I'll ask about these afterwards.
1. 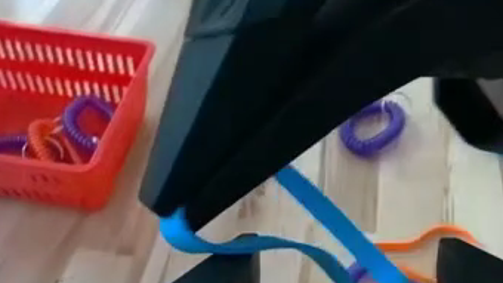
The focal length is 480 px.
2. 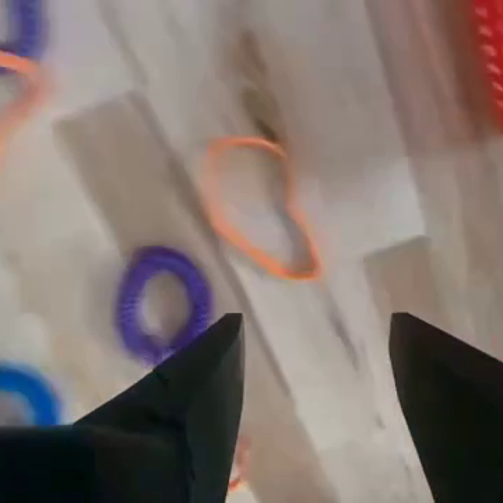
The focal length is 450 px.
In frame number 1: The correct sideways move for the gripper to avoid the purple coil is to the left.
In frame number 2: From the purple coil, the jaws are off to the right as seen in the photo.
